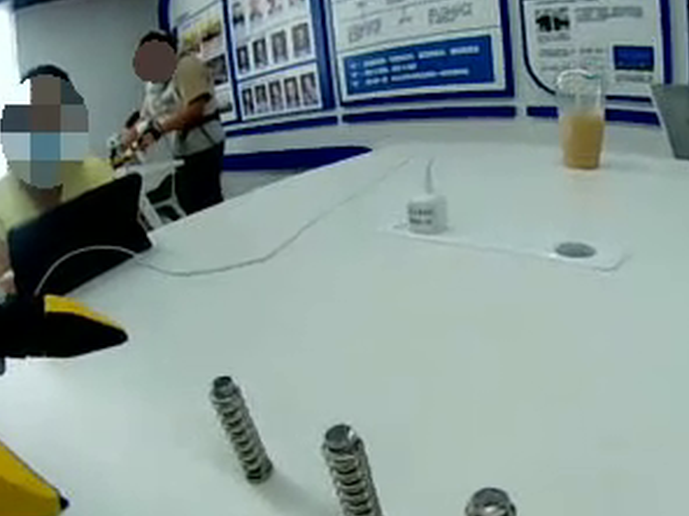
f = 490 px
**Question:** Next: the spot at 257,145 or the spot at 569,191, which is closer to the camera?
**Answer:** the spot at 569,191

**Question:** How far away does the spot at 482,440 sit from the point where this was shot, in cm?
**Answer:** 22.7 cm

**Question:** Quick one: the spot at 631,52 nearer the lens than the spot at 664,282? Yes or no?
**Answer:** no

